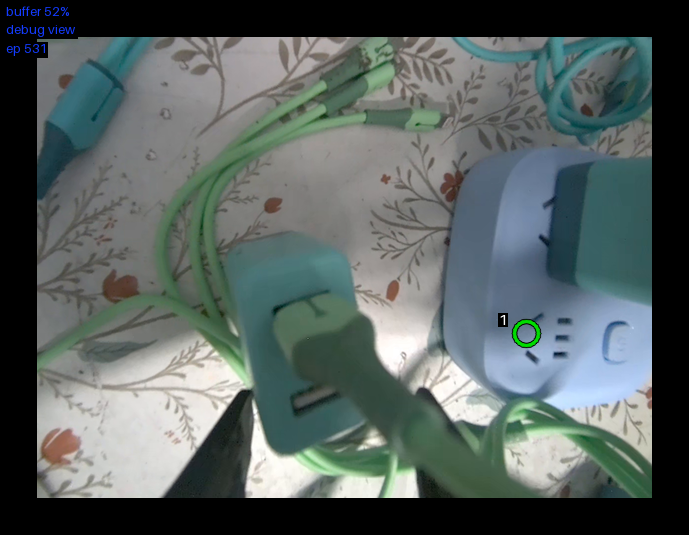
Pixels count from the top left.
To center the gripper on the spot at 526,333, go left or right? right
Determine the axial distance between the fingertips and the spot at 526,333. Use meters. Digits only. 0.033
